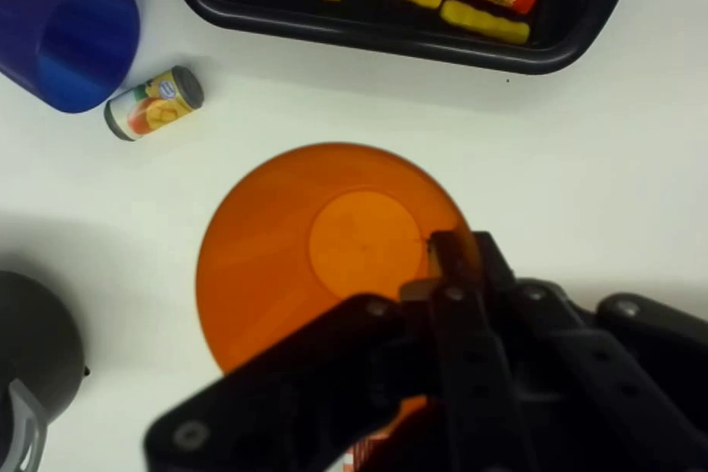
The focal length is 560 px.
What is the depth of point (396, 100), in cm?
34.6
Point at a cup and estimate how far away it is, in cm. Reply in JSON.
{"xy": [43, 16], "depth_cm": 27.3}
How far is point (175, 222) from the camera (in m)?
0.366
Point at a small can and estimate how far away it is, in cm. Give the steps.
Pixel: (166, 98)
Edge pixels: (109, 127), (197, 82)
Size in pixels = sqrt((197 - 109)^2 + (127 - 82)^2) = 99 px
Real size ≈ 5.7 cm
Distance = focal length * real size / size in pixels = 560 * 5.7 / 99 = 32.2 cm
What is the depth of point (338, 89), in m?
0.345
